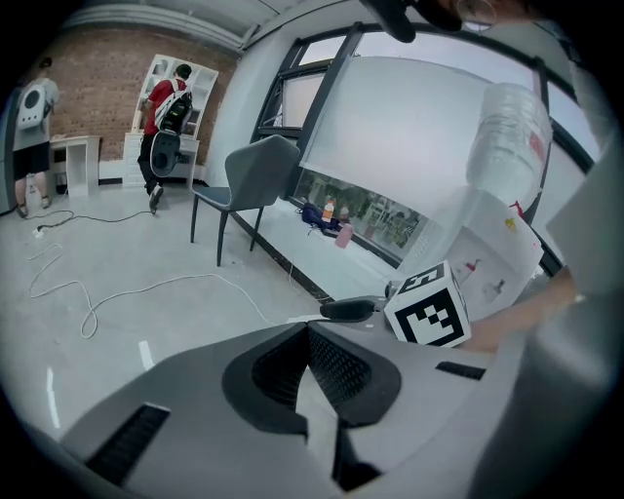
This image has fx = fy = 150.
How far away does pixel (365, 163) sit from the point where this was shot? 96.6 centimeters
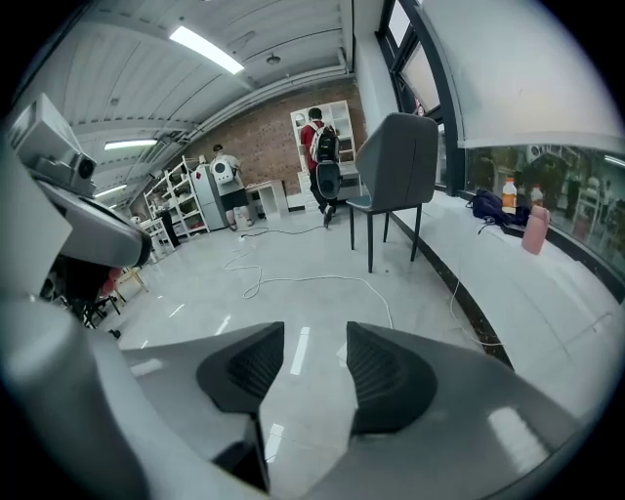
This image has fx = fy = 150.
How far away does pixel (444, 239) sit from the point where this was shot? 65.4 centimeters
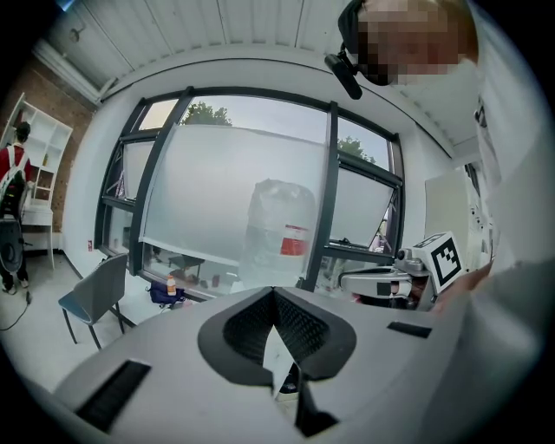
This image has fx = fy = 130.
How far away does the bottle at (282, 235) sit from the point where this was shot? 41.8 centimeters
